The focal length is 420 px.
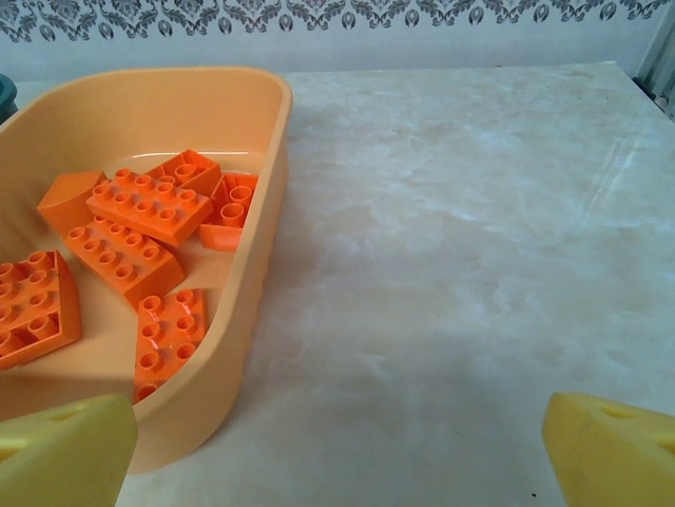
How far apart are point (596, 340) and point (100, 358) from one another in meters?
0.241

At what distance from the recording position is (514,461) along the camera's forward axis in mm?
165

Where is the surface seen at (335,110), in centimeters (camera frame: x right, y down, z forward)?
(-0.2, -12.8, 36.0)

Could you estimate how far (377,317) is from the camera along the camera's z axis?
0.703ft

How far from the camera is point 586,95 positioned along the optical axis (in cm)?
36.0

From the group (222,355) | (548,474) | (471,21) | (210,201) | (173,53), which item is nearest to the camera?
(222,355)

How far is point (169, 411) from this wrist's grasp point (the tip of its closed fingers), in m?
0.063

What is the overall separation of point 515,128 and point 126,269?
11.72 inches

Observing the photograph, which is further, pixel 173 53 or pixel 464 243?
pixel 173 53

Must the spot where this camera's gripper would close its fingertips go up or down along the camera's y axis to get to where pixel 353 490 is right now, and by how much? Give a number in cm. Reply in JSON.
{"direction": "down", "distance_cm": 5.5}

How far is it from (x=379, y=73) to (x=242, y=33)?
0.455 ft

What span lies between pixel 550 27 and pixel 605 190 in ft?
0.684

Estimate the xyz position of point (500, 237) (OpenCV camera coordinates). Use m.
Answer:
(0.098, -0.013, 0.249)

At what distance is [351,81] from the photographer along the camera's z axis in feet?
1.292

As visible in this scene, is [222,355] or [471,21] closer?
[222,355]

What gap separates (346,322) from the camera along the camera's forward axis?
8.39 inches

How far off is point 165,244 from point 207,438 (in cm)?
11.9

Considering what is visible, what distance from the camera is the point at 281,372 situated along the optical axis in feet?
0.643

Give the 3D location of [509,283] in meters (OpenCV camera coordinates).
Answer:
(0.094, 0.014, 0.226)

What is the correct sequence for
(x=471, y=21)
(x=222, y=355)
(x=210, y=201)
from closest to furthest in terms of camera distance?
(x=222, y=355)
(x=210, y=201)
(x=471, y=21)

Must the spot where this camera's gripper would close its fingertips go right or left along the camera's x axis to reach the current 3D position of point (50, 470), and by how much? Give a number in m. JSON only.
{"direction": "left", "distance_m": 0.048}

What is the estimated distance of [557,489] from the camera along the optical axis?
0.519 ft

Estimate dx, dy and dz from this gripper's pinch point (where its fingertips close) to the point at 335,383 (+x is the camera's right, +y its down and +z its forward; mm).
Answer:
(-1, 22, 97)

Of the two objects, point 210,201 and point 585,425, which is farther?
point 210,201

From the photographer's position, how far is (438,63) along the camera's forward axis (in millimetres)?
416

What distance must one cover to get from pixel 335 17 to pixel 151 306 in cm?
32.1

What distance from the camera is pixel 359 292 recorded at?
226 mm
